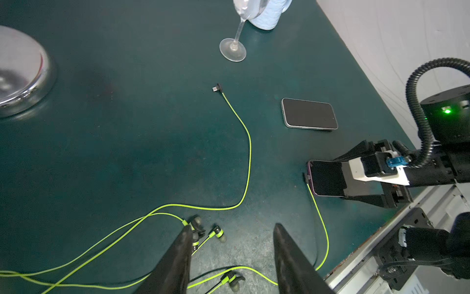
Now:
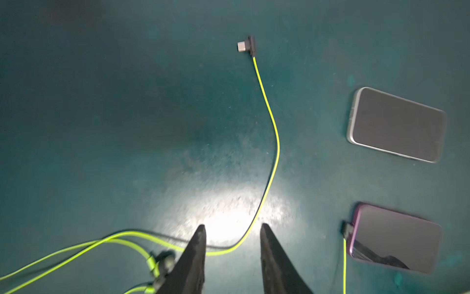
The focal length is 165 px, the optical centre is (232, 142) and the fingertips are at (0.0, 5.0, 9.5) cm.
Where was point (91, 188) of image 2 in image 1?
[139, 178]
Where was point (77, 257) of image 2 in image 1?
[132, 229]
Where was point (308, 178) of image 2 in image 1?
[272, 151]
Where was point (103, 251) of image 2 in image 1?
[150, 222]
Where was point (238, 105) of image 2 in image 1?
[220, 117]
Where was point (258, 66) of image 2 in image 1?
[226, 96]
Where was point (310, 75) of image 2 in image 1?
[254, 97]
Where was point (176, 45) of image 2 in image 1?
[179, 92]
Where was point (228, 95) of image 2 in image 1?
[213, 113]
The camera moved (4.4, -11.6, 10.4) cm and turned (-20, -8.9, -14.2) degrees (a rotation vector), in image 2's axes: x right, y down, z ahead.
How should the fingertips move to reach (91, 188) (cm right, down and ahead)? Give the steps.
Match in image 1: (139, 178)
Lens distortion: small
Corrected for the turn = (139, 178) rotated by (20, 8.9, 14.2) degrees = (171, 100)
Disparity in y = 100 − 188 = -88 px
Pixels from centre = 100 − 142 = -42 px
Depth = (focal length × move down − pixels from centre × move ahead) ÷ disparity = (165 × (-11.6) − (-42) × 10.4) ÷ (-88) = (-1914 − (-436.8)) ÷ (-88) = -1477.2 ÷ (-88) = 16.8 cm
Right of the camera ≈ -14.4 cm
Down from the camera ≈ 4.4 cm
From the fingertips = (right, down, depth) − fingertips = (-14.4, 4.4, 16.8) − (0.0, 5.0, 9.5) = (-14.4, -0.6, 7.3) cm
If I closed now, would that point be between the fingertips? no
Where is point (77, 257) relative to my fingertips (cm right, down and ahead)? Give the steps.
Match in image 1: (132, 229)
Lens distortion: small
Corrected for the turn = (132, 229) rotated by (20, 8.9, 14.2) degrees = (162, 142)
Disparity in y = 142 − 257 = -115 px
Pixels from centre = 142 − 142 = 0 px
Depth = (focal length × move down − pixels from centre × move ahead) ÷ disparity = (165 × (-11.6) − 0 × 10.4) ÷ (-115) = (-1914 − 0) ÷ (-115) = -1914 ÷ (-115) = 16.6 cm
Right of the camera ≈ -15.6 cm
Down from the camera ≈ 10.9 cm
From the fingertips = (right, down, depth) − fingertips = (-15.6, 10.9, 16.6) − (0.0, 5.0, 9.5) = (-15.6, 5.9, 7.1) cm
If I closed now, would that point be between the fingertips? no
